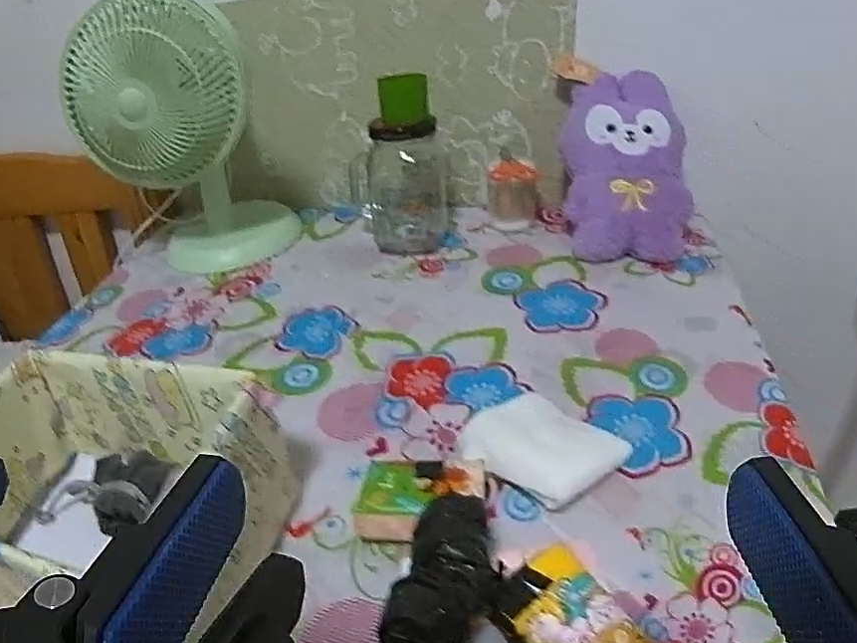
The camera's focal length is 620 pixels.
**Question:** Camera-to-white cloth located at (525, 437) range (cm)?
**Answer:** 37.0 centimetres

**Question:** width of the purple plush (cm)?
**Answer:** 12.1 centimetres

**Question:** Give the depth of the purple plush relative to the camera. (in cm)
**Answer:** 59.8 centimetres

